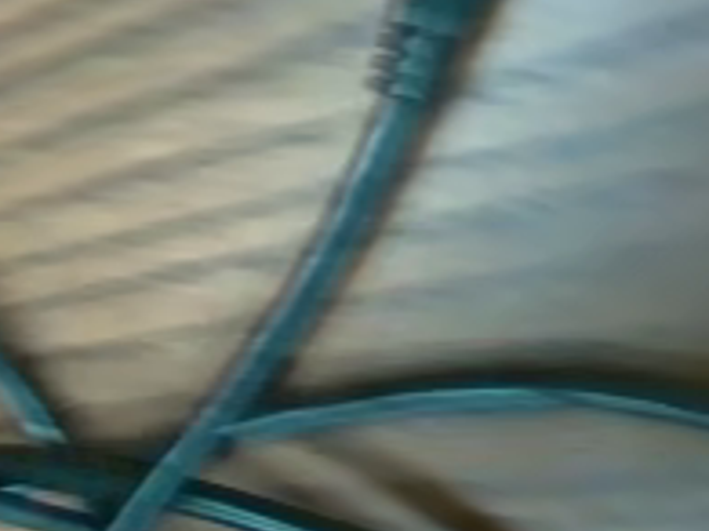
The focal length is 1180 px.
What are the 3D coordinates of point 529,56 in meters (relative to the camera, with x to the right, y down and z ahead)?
(0.019, -0.023, 0.139)

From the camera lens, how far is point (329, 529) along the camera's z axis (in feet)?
0.496

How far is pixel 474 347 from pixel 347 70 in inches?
1.43

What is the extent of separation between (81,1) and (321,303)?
5.1 cm

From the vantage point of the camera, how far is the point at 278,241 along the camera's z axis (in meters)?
0.151

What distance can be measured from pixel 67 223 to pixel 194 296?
2.1 cm

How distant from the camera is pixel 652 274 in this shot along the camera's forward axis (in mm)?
137

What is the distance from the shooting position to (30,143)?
16.0 cm

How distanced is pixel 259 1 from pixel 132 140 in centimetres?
2.4

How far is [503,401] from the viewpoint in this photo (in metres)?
0.142

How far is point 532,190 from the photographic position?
0.140m

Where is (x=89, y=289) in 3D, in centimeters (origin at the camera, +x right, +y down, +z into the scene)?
(-3.7, 0.3, 16.0)

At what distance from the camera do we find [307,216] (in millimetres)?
149

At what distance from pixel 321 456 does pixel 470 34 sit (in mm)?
54

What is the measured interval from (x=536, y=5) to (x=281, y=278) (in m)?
0.043

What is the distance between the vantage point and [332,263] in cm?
14.8

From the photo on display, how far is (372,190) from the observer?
0.146m

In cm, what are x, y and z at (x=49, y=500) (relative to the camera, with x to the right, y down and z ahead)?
(-4.4, 3.4, 16.5)
